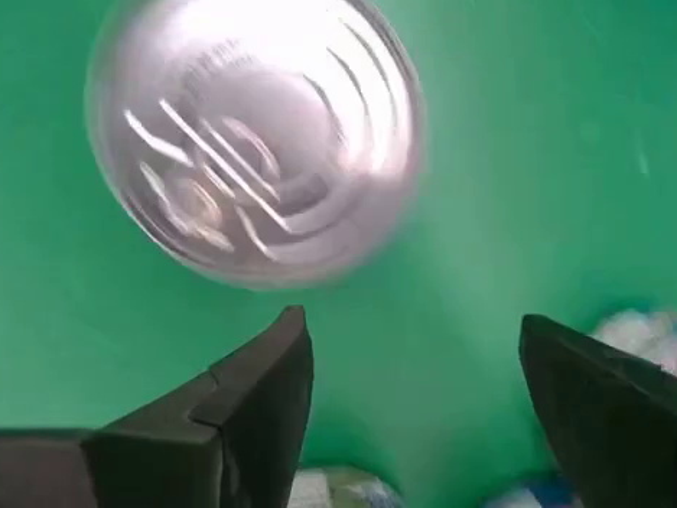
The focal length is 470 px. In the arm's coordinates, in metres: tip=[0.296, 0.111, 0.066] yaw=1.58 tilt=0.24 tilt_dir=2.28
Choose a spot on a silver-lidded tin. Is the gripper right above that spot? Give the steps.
Silver-lidded tin: pixel (223, 97)
Where the gripper would land: (371, 263)
Gap right in the picture: about -0.046 m
Gap up in the picture: about 0.056 m
Picture right, in the arm's axes = (cos(yaw), sin(yaw)) = (cos(1.58), sin(1.58)) = (-0.009, 1.000)
Picture up, in the arm's axes = (-sin(yaw), cos(yaw)) = (-1.000, -0.009)
Move = gap right * picture right + gap up * picture up = -0.046 * (-0.009, 1.000) + 0.056 * (-1.000, -0.009) = (-0.056, -0.047) m
Target = tip + move = (0.296, 0.111) + (-0.056, -0.047) = (0.240, 0.064) m
Distance to move = sqrt((-0.056)^2 + (-0.047)^2) = 0.073 m
Lined up (within 0.02 m)? 0.073 >= 0.02, so no
